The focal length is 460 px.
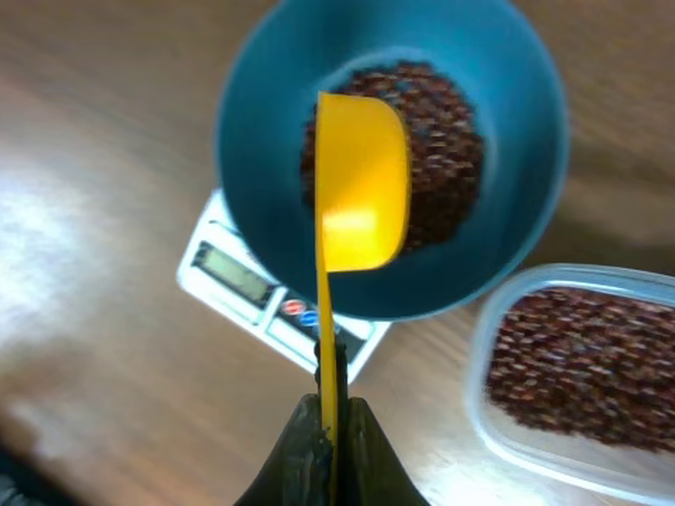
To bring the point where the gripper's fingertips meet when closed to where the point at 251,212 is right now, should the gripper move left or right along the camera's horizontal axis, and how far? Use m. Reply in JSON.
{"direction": "left", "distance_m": 0.048}

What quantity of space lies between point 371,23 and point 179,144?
17.6 centimetres

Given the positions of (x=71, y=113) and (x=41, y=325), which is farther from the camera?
(x=41, y=325)

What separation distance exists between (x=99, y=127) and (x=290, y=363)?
24.0 centimetres

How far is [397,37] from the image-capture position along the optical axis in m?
0.260

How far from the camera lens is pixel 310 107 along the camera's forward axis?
28.1 cm

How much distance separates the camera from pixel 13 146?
0.381 metres

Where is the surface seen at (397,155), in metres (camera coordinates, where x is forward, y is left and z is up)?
(0.142, -0.019, 0.030)

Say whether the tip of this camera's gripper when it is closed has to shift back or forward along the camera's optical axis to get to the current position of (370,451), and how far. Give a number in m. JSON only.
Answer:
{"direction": "back", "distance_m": 0.027}

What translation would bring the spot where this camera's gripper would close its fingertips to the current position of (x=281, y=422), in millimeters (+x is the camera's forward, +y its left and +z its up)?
(270, 45, -101)

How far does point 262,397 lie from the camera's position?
365mm

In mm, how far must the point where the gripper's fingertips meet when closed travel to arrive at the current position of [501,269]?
146

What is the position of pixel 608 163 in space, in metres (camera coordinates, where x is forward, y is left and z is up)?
(0.288, -0.173, 0.057)

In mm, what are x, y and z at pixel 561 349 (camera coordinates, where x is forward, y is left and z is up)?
(274, -136, -58)

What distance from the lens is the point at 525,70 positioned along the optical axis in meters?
0.214

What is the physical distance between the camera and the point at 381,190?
5.48 inches

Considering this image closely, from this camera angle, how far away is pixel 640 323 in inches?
10.62

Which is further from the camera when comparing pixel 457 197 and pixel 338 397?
pixel 457 197

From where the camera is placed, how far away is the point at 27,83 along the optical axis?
0.370 m

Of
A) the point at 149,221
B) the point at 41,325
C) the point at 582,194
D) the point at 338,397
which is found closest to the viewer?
the point at 338,397

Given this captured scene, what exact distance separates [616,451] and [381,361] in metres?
0.156

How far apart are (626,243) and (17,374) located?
1.674 ft

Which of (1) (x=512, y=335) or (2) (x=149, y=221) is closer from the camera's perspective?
(1) (x=512, y=335)

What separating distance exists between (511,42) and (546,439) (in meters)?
0.224

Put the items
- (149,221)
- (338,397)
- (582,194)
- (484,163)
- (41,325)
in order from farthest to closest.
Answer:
1. (41,325)
2. (149,221)
3. (582,194)
4. (484,163)
5. (338,397)

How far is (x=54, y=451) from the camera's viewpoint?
0.422 m

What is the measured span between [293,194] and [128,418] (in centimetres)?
26.3
